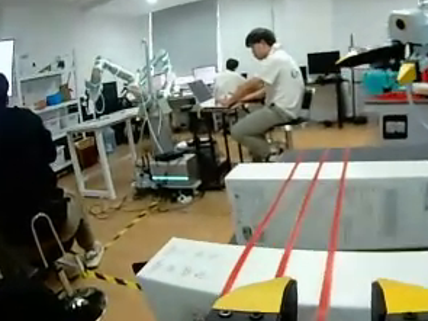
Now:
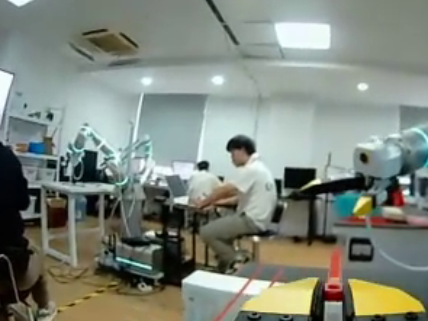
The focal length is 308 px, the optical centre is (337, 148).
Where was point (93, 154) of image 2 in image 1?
[112, 84]
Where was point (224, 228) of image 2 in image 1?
[254, 124]
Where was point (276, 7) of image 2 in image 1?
out of view
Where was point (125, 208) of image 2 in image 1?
[153, 126]
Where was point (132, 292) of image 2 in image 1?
[173, 207]
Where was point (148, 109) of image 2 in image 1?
[159, 25]
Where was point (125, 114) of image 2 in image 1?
[137, 35]
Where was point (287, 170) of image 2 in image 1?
[311, 56]
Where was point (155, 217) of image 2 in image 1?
[185, 127]
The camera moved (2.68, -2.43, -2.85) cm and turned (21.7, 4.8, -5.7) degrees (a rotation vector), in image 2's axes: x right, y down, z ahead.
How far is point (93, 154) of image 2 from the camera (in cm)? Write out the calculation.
In image 1: (112, 84)
Lens distortion: too large to triangulate
Depth by eye ≈ 355.1 cm
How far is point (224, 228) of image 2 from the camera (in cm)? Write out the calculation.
In image 1: (254, 124)
Lens distortion: too large to triangulate
Depth by eye ≈ 226.1 cm
